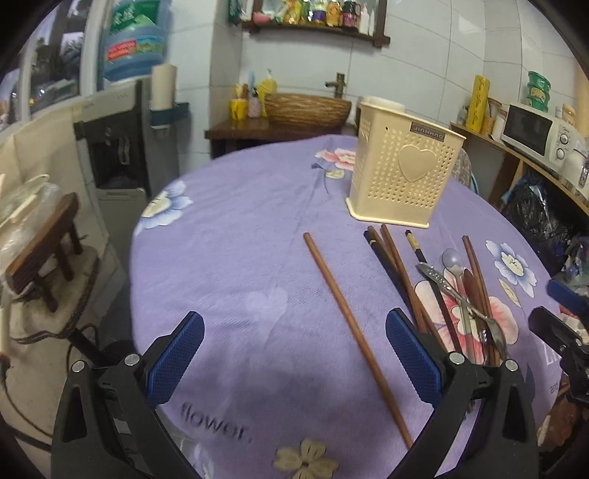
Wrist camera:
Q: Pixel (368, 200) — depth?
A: Approximately 0.286 metres.
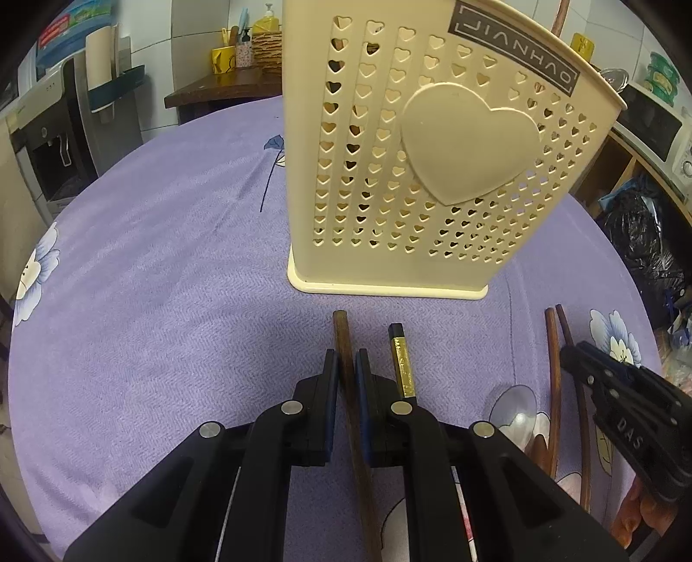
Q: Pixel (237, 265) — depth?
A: Approximately 0.152 metres.
